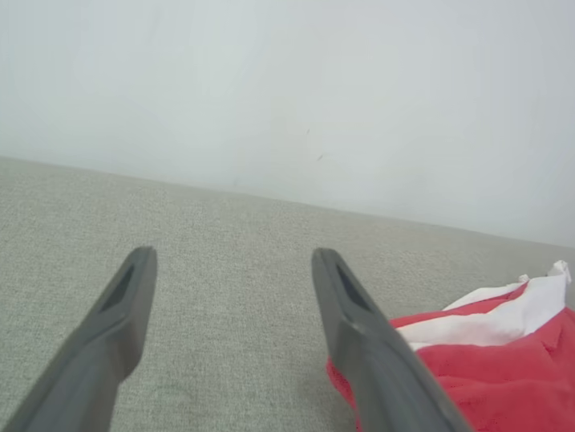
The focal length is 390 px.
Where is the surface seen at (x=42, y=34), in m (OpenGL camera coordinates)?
(-0.312, 0.238, -0.469)

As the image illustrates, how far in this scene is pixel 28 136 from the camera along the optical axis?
520mm

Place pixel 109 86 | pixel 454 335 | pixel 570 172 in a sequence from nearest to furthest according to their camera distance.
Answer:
pixel 454 335 → pixel 109 86 → pixel 570 172

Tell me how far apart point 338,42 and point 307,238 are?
0.321 meters

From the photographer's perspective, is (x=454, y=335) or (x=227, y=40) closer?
(x=454, y=335)

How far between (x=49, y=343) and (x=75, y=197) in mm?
173

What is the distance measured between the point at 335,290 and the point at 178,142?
0.530 metres

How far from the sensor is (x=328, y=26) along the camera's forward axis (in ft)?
1.805

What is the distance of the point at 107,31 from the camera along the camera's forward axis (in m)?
0.487

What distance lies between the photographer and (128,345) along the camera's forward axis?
78 mm

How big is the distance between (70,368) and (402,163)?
65.9 centimetres

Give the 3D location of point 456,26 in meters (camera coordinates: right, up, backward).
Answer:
(0.229, 0.259, -0.590)

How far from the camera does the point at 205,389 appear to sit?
0.203 meters

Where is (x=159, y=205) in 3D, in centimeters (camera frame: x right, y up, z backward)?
(-12.1, 1.1, -36.0)

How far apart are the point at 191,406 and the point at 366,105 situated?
52.4cm

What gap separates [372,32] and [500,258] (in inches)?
13.16

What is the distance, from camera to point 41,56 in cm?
47.9

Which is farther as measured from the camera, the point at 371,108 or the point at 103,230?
the point at 371,108

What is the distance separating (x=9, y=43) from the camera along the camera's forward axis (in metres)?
0.462

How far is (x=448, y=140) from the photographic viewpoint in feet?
2.203

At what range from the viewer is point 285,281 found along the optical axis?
305mm

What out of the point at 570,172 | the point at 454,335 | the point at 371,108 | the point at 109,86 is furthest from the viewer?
the point at 570,172
